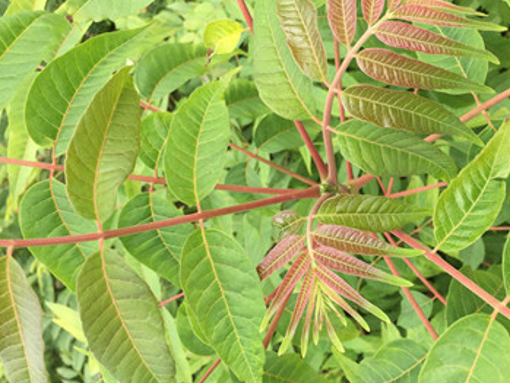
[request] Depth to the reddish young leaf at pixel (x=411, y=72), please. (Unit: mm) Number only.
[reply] 376
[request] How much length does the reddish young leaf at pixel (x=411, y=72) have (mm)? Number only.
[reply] 70
